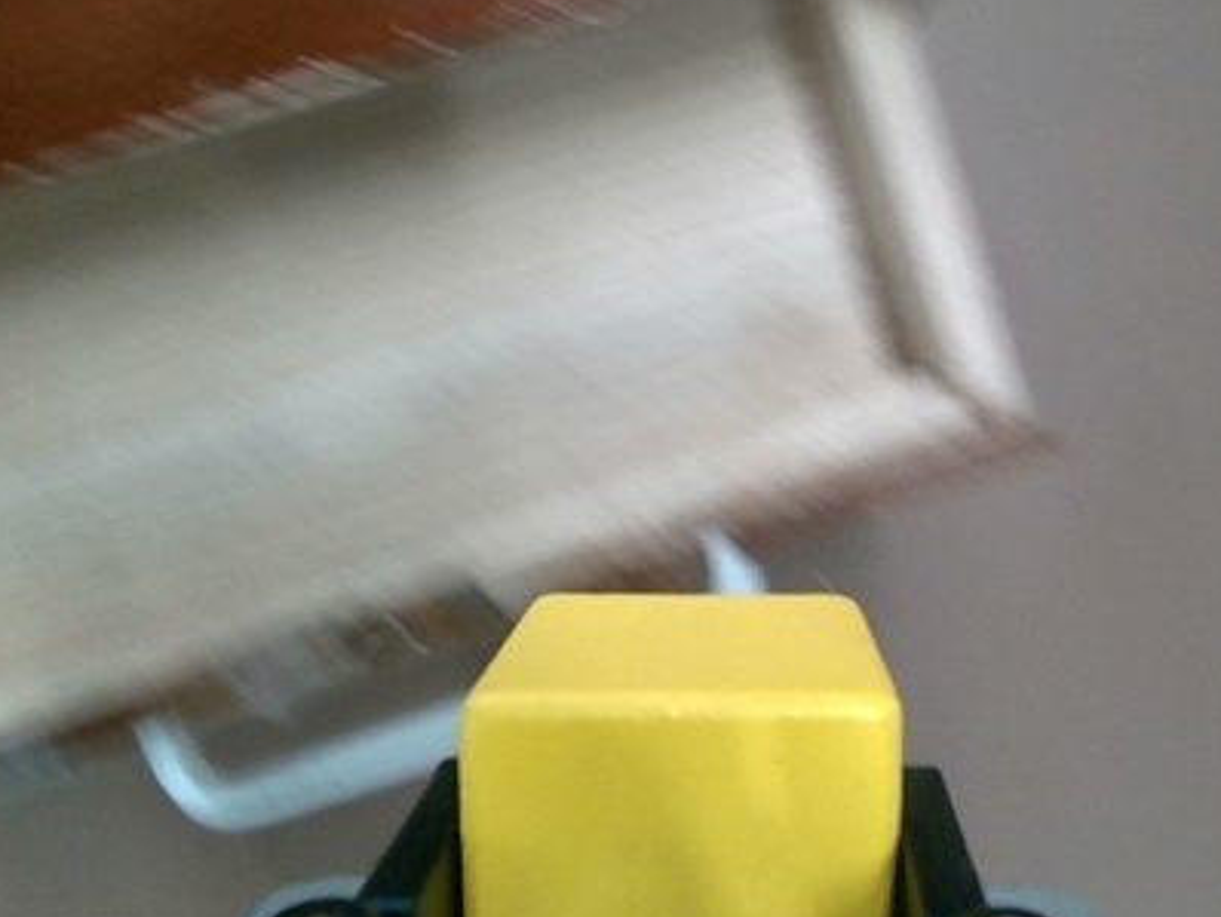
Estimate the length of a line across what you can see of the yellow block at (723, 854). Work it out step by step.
True span ≈ 5.0 cm
Endpoints: (464, 854), (894, 854)
Span in pixels = 894 - 464 = 430 px
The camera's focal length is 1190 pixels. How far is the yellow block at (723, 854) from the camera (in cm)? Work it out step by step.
Distance from the camera = focal length * true span / span in pixels = 1190 * 5.0 / 430 = 13.8 cm
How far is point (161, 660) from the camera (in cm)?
28.3
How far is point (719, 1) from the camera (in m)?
0.365
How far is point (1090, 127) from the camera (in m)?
0.502
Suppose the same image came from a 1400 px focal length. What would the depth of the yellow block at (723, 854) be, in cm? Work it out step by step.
Distance from the camera = focal length * true span / span in pixels = 1400 * 5.0 / 430 = 16.3 cm
